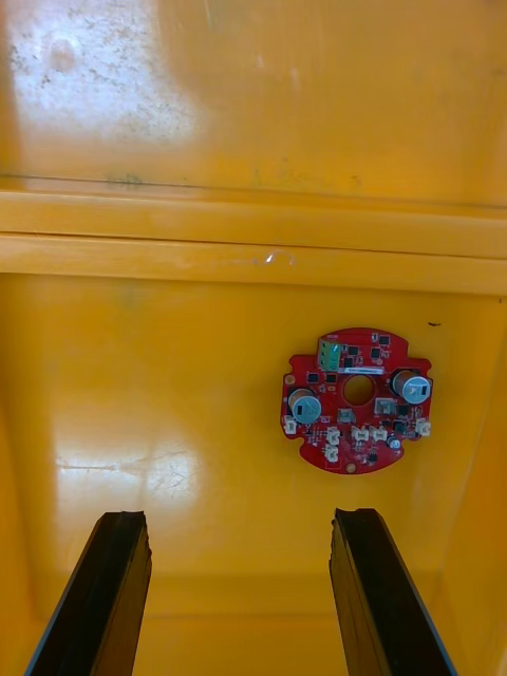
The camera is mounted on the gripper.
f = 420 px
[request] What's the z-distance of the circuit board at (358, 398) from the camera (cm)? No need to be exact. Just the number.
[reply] 25
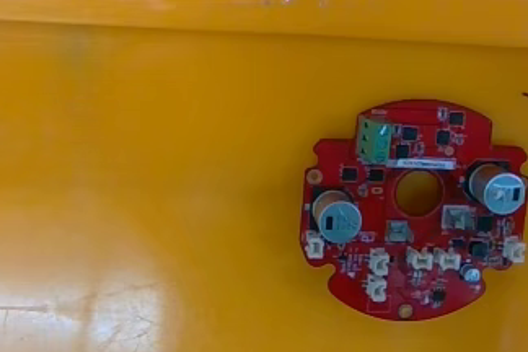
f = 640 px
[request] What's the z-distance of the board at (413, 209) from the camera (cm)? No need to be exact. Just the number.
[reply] 26
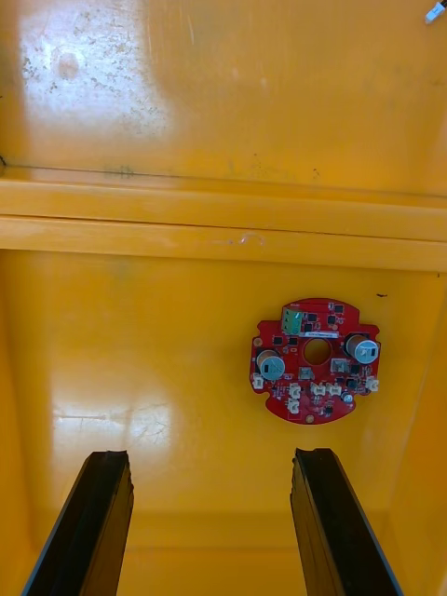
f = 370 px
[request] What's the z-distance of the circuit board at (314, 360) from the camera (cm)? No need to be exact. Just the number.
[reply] 26
